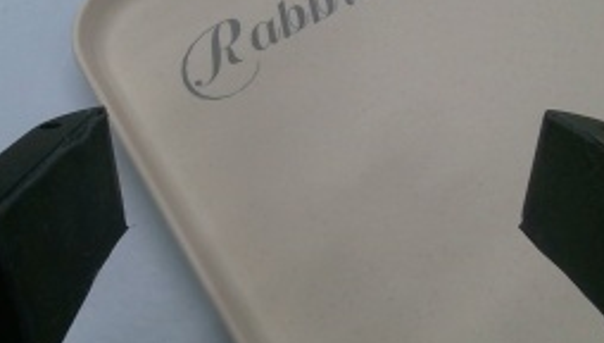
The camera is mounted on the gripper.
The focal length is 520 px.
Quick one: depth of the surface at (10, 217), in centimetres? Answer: 6.9
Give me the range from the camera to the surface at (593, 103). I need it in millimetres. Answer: 188
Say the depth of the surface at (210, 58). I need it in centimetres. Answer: 19.6
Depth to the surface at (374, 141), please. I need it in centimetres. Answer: 18.3
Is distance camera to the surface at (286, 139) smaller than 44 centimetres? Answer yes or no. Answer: Yes.
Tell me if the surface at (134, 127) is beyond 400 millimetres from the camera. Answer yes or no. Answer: No.
